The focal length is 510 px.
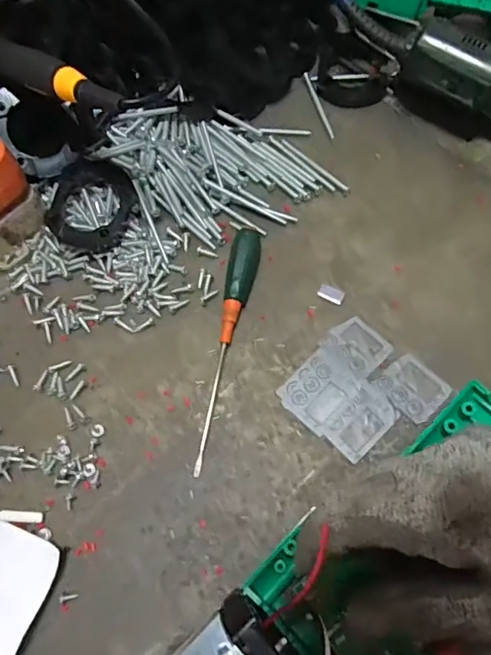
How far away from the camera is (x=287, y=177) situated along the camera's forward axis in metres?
0.343

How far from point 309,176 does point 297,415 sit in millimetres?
162

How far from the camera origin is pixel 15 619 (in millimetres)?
237

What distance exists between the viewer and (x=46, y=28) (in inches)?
12.85

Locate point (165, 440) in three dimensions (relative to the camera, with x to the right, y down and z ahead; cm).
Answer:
(-4.4, 6.2, 28.3)

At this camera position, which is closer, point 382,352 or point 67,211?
point 382,352

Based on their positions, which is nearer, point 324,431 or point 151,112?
point 324,431

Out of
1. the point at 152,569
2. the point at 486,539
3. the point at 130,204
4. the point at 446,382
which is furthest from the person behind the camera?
the point at 130,204

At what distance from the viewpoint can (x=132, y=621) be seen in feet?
0.814

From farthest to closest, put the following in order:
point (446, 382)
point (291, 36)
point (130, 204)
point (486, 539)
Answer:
point (291, 36)
point (130, 204)
point (446, 382)
point (486, 539)

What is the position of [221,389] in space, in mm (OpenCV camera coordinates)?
(-14, 36, 292)

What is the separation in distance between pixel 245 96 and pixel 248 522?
28.5cm

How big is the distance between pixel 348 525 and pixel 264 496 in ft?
0.298

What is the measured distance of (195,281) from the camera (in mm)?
320

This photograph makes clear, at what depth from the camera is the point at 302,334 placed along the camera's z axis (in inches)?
11.98

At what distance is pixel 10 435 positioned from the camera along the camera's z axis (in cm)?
28.8

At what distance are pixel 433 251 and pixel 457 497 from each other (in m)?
0.184

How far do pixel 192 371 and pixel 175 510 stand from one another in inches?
3.04

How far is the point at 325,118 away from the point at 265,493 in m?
0.258

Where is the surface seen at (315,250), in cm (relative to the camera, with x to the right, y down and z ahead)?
(4.4, -4.9, 32.5)

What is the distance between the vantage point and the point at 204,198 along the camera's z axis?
33.7 centimetres

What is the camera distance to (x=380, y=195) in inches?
13.18

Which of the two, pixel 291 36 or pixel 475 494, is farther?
pixel 291 36
